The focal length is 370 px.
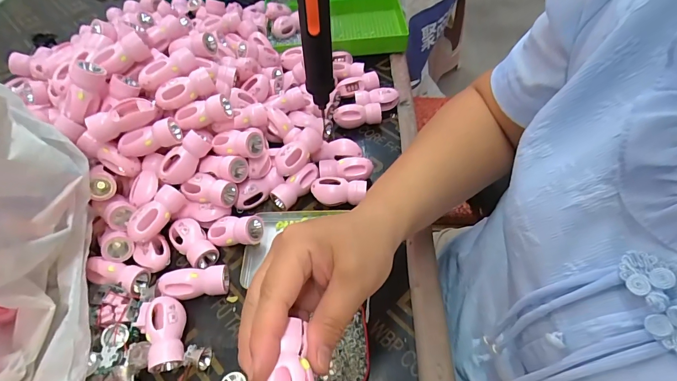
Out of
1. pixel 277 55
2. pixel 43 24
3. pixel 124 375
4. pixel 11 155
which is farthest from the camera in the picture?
pixel 43 24

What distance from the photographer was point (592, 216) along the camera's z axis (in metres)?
0.206

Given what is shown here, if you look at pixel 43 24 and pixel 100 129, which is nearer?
pixel 100 129

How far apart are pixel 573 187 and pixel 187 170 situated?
373mm

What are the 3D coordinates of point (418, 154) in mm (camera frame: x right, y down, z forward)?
(75, -34, 343)

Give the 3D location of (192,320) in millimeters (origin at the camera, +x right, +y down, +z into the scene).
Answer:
(-148, 131, 371)

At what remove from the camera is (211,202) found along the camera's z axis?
0.421 m

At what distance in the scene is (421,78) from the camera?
3.957 feet

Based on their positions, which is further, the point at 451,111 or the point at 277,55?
the point at 277,55

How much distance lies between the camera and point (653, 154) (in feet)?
0.590

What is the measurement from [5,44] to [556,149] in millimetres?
1008

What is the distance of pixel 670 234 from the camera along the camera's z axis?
0.180m

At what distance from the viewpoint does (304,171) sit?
1.463 ft

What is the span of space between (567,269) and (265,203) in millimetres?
332

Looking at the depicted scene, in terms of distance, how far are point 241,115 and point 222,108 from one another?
0.124 ft

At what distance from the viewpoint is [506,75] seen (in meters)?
0.326

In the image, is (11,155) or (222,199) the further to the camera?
(222,199)

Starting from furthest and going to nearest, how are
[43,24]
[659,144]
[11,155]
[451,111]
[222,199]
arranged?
[43,24]
[222,199]
[451,111]
[11,155]
[659,144]

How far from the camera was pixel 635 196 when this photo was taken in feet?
0.629

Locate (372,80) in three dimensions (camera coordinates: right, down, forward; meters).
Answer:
(0.054, -0.172, 0.573)

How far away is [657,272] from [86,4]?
1144mm

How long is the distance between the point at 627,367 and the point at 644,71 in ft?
0.511

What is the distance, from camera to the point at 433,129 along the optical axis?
362 millimetres
